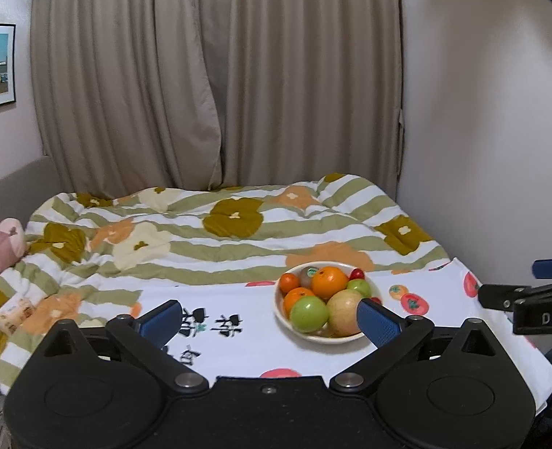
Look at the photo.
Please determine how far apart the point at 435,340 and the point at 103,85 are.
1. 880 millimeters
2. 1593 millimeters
2.
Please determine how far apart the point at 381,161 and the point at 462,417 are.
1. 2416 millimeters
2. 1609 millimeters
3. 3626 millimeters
2.
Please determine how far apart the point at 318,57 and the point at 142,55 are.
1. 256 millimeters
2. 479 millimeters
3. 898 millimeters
3.
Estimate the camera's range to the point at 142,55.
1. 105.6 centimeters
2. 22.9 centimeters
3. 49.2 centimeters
1.
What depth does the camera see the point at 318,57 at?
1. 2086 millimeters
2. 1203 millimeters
2.
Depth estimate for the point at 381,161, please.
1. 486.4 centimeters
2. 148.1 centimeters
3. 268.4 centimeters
2.
